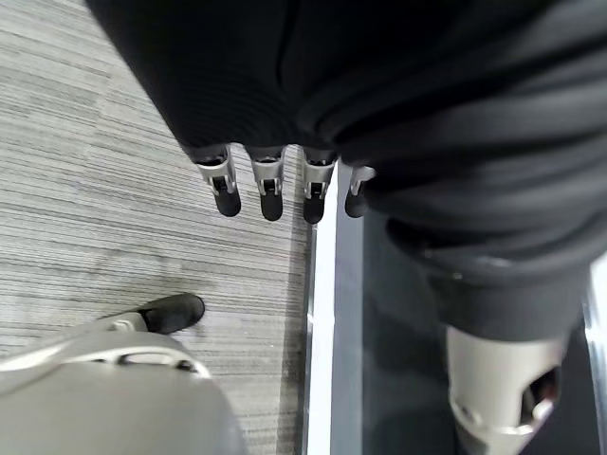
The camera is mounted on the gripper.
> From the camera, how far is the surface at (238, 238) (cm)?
61 cm
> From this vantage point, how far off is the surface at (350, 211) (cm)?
14 cm
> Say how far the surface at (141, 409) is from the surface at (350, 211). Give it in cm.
15 cm
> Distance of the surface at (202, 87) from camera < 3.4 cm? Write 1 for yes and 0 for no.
0
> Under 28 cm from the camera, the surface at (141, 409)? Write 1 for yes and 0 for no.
1
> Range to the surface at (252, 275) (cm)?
61 cm
